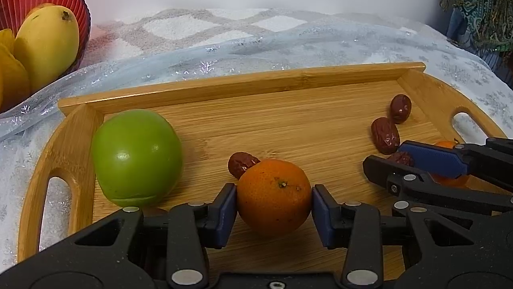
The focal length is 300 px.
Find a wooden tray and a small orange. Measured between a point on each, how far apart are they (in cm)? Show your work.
Wooden tray: at (238, 90), depth: about 26.2 cm
Small orange: at (274, 196), depth: about 13.6 cm
Difference in the image plane: about 7.0 cm
Depth difference = 26.2 - 13.6 = 12.6 cm
Straight-line distance = sqrt(difference in the image plane^2 + depth difference^2) = sqrt(7.0^2 + 12.6^2) = 14.4 cm
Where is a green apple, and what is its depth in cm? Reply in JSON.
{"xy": [137, 160], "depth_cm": 14.6}
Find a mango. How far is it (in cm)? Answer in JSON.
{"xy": [47, 48], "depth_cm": 22.1}
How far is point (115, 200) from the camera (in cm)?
14.6
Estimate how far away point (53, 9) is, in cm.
22.4
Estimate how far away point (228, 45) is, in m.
0.34
